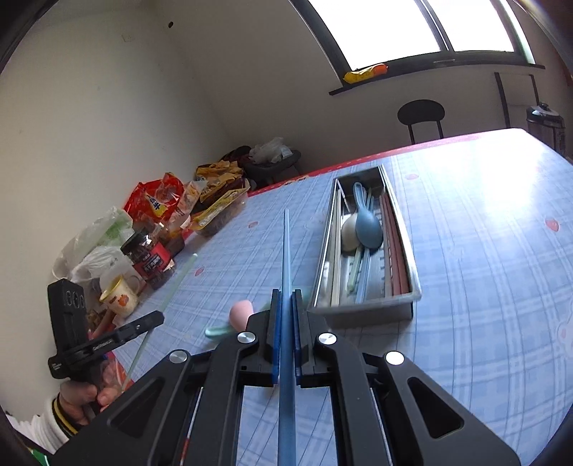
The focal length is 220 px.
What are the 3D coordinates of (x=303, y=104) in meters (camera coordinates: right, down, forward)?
(0.104, -0.772, 1.104)

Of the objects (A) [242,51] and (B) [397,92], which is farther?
(A) [242,51]

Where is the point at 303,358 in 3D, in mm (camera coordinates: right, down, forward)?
(7, 45, 73)

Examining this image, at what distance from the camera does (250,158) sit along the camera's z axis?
1177 millimetres

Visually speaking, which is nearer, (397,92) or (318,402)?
(318,402)

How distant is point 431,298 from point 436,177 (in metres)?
0.25

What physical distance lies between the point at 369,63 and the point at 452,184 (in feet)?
3.72

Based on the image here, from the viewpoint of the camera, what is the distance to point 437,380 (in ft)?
0.36

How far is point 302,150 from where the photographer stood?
4.212 feet

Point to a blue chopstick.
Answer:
[285, 251]

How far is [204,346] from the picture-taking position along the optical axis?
257 millimetres

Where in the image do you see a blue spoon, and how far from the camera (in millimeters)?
[367,222], 267 millimeters

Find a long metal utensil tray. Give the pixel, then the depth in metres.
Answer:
(412,287), 0.148 metres

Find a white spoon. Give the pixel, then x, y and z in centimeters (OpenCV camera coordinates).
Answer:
(349,233), at (8.4, -0.6, 27.8)

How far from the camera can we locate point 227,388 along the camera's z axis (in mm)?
54

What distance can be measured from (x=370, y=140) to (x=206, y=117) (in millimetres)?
1049

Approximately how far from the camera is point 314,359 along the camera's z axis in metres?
0.07

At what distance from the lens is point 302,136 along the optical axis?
1230 millimetres

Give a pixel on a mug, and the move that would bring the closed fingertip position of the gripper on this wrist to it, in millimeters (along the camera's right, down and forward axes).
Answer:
(120, 296), offset (-406, 106, 289)

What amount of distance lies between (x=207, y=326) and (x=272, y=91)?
129.7cm

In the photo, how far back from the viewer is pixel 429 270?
0.630 feet

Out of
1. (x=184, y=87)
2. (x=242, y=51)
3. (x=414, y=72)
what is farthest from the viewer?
(x=184, y=87)
